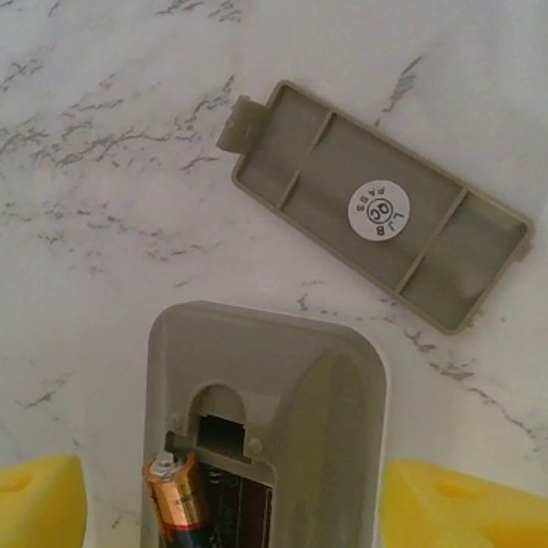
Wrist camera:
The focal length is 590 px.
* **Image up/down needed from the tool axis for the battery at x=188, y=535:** down
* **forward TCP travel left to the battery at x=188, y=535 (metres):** 0.006
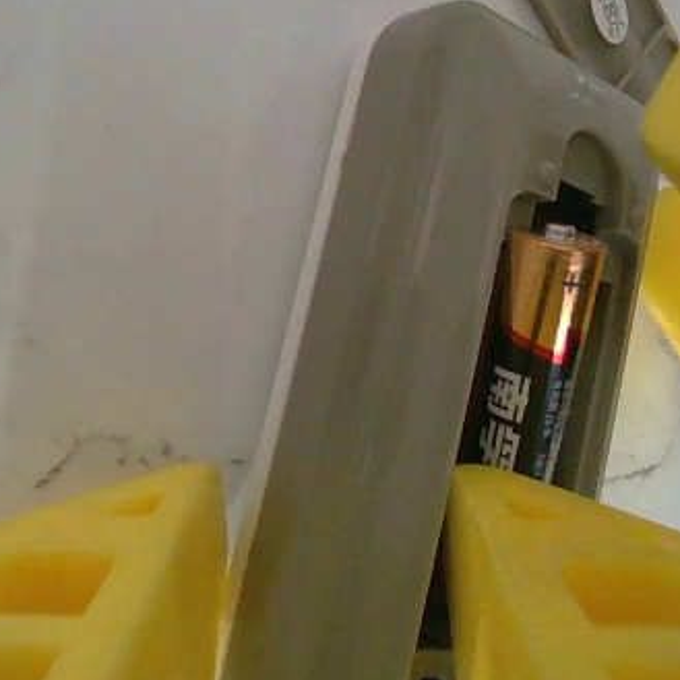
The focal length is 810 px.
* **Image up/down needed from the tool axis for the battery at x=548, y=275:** up
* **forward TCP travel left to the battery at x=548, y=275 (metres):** 0.012
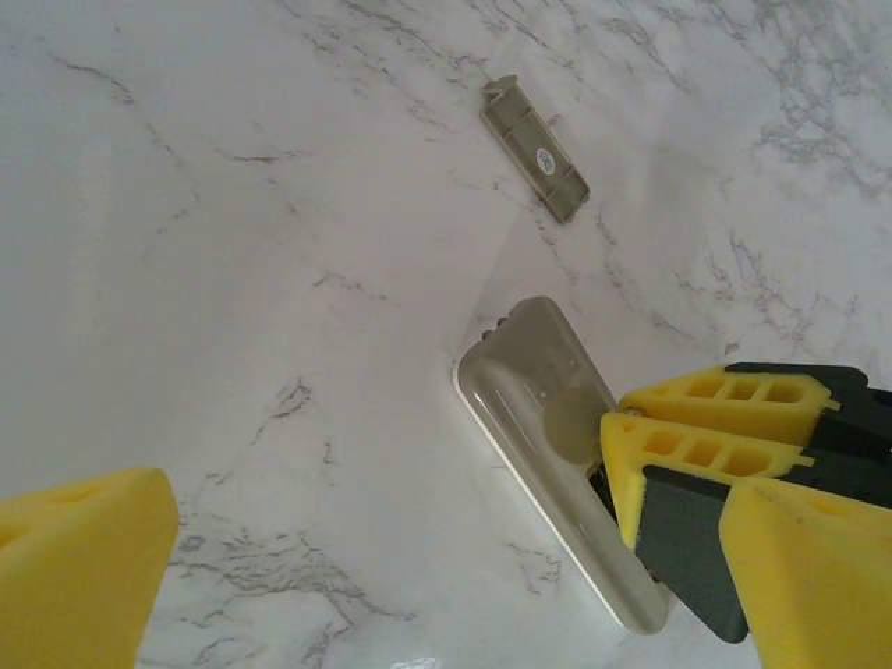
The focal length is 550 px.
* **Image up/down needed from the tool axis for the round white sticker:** up
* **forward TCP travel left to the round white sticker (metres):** 0.156
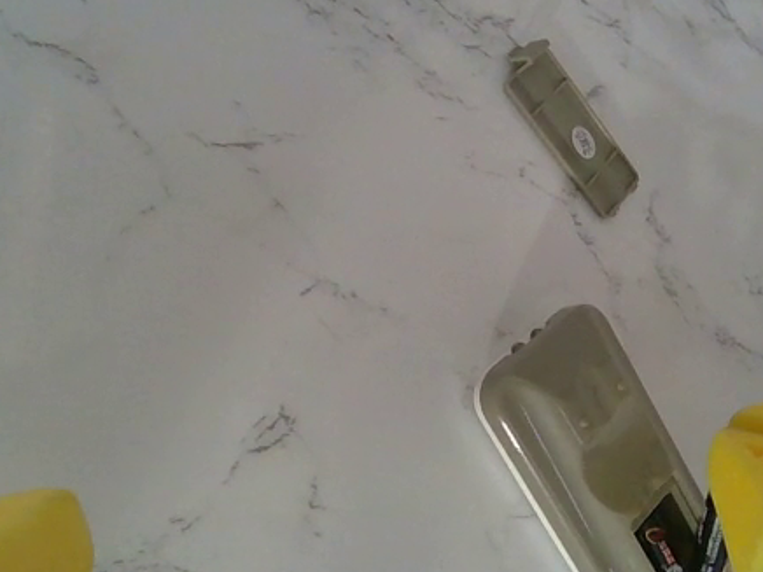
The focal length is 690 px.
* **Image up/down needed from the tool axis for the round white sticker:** up
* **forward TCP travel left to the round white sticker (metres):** 0.156
